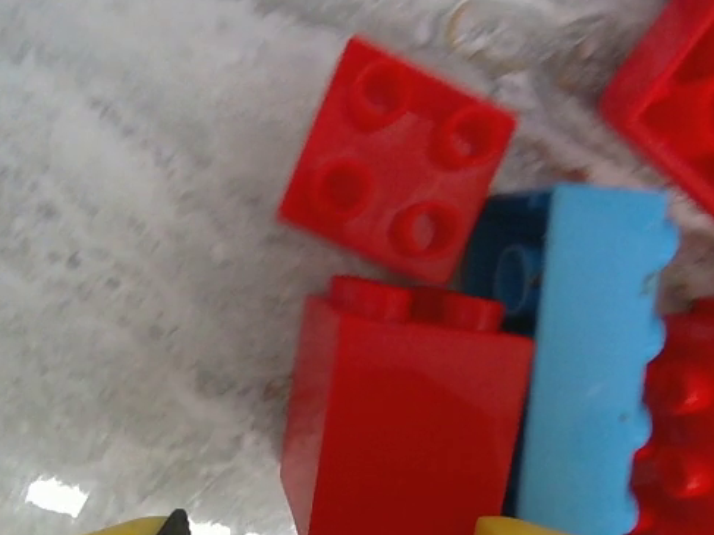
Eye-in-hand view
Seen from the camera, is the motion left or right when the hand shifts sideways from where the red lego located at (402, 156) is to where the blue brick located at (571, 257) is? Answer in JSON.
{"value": "right"}
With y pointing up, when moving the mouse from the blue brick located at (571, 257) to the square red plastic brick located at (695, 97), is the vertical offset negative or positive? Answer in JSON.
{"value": "positive"}
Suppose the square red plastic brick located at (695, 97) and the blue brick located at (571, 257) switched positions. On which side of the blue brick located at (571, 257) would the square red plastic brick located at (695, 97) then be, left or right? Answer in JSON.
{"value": "left"}
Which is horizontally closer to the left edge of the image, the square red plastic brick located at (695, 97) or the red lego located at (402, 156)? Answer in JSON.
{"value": "the red lego"}
